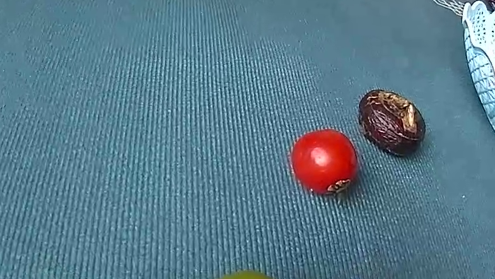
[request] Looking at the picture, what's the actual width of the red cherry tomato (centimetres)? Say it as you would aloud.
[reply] three centimetres
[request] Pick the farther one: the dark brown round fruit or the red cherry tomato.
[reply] the dark brown round fruit
